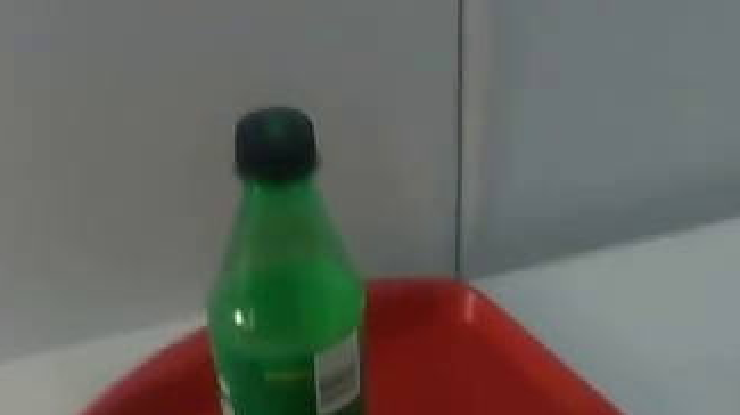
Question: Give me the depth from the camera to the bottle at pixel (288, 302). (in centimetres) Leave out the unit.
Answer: 51.2

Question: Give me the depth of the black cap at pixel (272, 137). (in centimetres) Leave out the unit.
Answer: 47.7

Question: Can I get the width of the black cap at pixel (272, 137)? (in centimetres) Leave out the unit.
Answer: 2.8

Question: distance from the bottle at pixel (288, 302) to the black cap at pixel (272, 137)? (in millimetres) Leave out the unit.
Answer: 66

